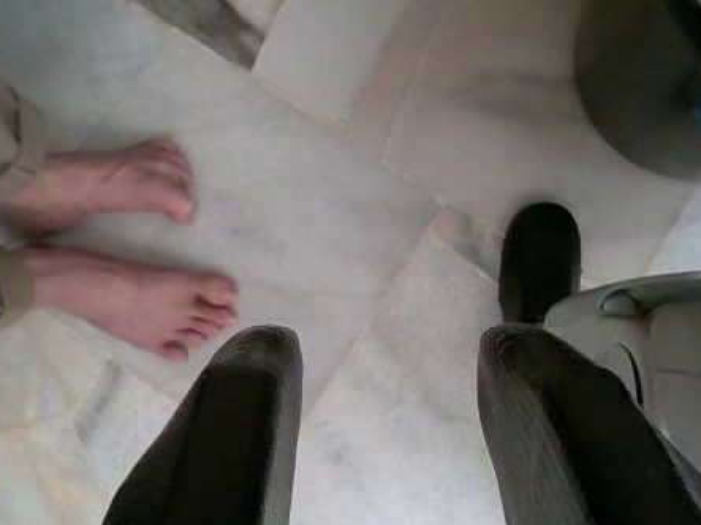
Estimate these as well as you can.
Assess if point 560,228 is at a larger distance from the camera than point 630,288. Yes or no?
Answer: Yes
How far is point 127,326 from where the picture was taken, in meters?
Answer: 0.605m
I want to know how far point 372,317 is from the camera. Report lengths in meters.
Answer: 0.619m
Work out how far point 496,76 is from the camera's viewpoint. Report lengths in meters.
Answer: 0.609m
Work out how far point 128,332 is from the camera's viewpoint. Report lengths in meters.
Answer: 0.609m
